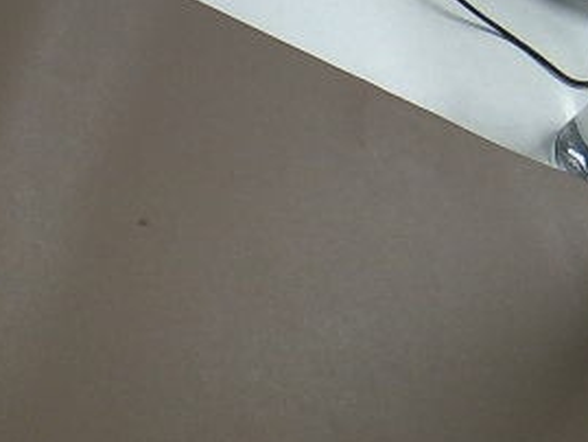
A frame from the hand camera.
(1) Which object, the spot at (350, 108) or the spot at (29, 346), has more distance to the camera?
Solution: That would be the spot at (350, 108).
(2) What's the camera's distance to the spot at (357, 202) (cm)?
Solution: Around 44cm.
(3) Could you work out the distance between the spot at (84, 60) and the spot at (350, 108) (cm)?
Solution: Somewhere around 12cm.
